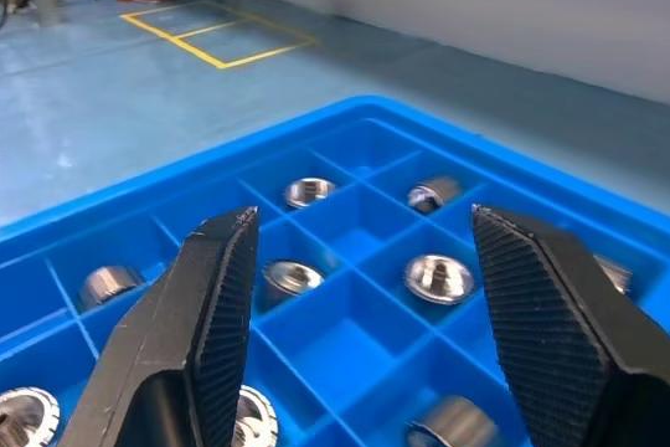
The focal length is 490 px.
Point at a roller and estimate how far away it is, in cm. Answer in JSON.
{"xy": [437, 277], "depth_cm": 24.7}
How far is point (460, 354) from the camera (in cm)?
19.8
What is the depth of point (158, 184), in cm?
26.5
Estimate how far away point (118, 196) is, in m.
0.252
